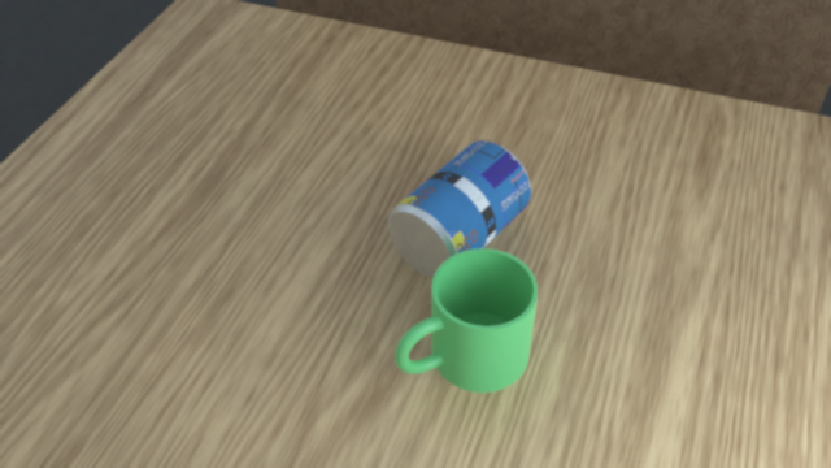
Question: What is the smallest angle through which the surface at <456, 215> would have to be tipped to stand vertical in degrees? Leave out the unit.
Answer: 57

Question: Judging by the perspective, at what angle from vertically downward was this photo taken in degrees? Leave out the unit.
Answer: 44

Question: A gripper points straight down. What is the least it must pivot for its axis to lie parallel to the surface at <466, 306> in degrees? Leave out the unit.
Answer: 0

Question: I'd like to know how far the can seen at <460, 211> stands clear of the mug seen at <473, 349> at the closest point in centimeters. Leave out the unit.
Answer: 2.2

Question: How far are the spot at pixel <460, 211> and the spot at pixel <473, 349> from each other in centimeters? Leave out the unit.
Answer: 12.4

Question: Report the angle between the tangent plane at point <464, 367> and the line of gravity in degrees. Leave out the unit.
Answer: 0

